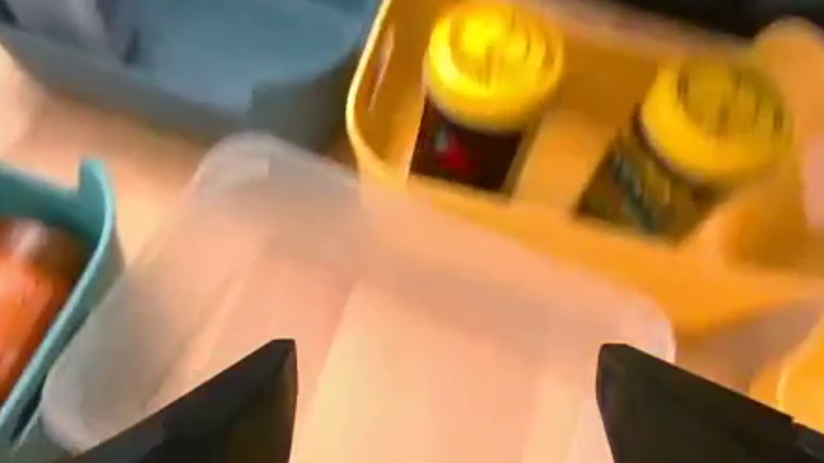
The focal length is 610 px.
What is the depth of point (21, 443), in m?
0.194
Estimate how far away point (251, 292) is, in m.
0.281
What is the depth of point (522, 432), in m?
0.262
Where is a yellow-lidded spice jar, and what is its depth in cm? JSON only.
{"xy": [494, 53], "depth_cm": 21.1}
